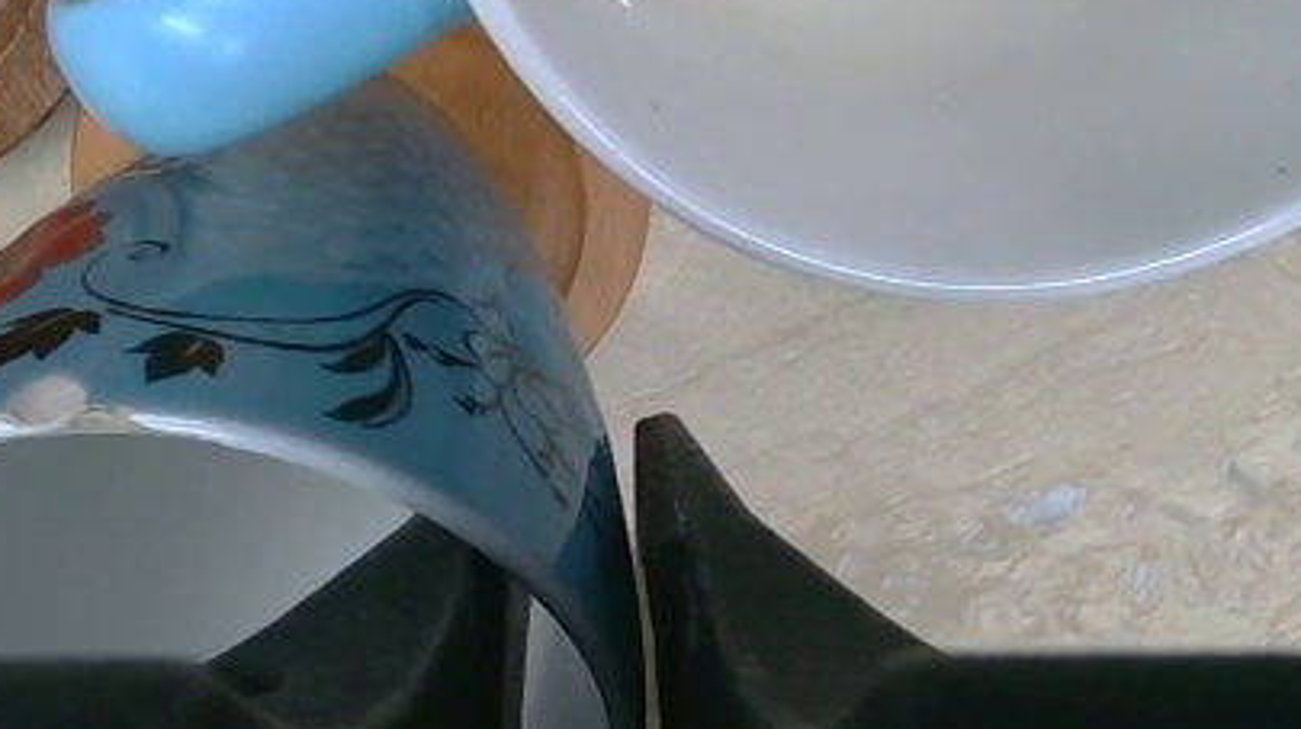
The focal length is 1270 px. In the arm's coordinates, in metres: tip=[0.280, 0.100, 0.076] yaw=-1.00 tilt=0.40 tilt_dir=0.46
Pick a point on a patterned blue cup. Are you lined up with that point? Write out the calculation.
Patterned blue cup: pixel (274, 348)
Where the gripper would land: (583, 436)
Gap right in the image: about -0.026 m
Gap up in the image: about 0.034 m
Image right, in the arm's axes = (cos(yaw), sin(yaw)) = (cos(-1.00), sin(-1.00)) = (0.540, -0.841)
Image up, in the arm's axes = (-sin(yaw), cos(yaw)) = (0.841, 0.540)
Move = gap right * image right + gap up * image up = -0.026 * (0.540, -0.841) + 0.034 * (0.841, 0.540) = (0.015, 0.040) m
Target = tip + move = (0.280, 0.100) + (0.015, 0.040) = (0.295, 0.140) m
Distance to move = sqrt(0.015^2 + 0.040^2) = 0.043 m
Lined up (within 0.02 m)? 0.043 >= 0.02, so no
